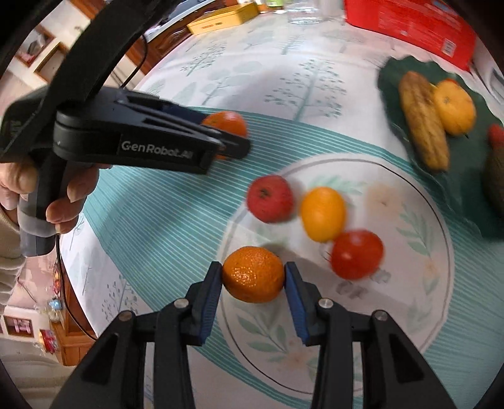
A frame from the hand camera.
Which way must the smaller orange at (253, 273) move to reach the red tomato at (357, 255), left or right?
Right.
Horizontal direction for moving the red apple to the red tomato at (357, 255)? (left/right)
Right.
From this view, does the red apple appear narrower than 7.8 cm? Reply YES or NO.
YES.
